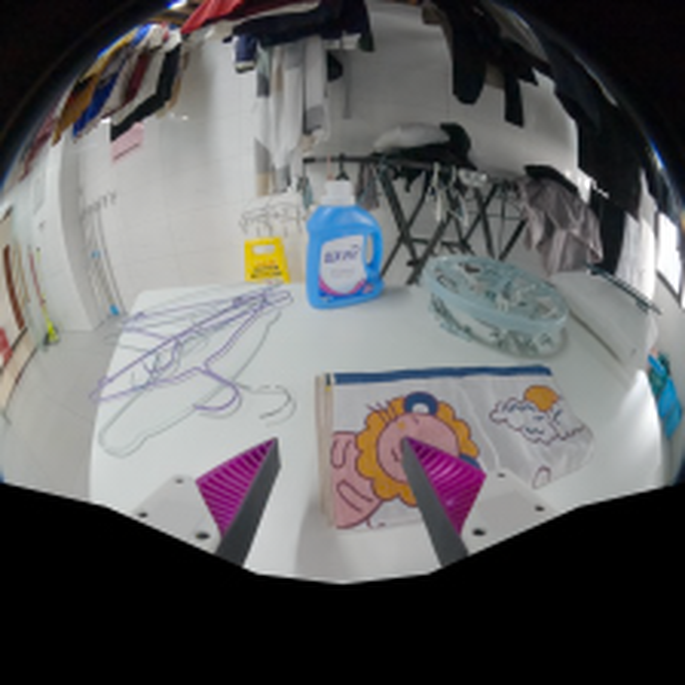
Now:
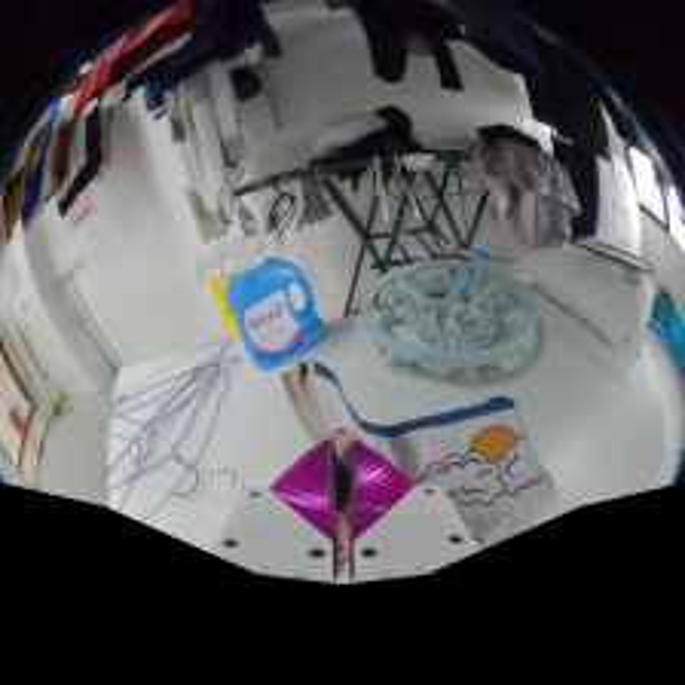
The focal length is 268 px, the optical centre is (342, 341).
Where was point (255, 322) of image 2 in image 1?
[329, 256]
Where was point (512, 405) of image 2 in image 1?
[550, 374]
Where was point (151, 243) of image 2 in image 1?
[190, 193]
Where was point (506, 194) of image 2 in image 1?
[542, 226]
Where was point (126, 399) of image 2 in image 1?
[146, 316]
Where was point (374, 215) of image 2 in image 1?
[414, 220]
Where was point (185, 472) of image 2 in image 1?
[217, 387]
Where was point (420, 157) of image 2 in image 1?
[474, 175]
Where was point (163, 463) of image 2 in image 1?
[190, 375]
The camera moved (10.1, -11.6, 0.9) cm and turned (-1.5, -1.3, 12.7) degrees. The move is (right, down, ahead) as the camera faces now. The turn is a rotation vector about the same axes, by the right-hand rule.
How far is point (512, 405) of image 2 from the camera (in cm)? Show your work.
Match in image 1: (550, 374)
Lens distortion: too large to triangulate
Depth: about 30.5 cm
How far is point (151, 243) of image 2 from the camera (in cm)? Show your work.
Match in image 1: (190, 193)
Lens distortion: too large to triangulate
Depth: about 130.6 cm
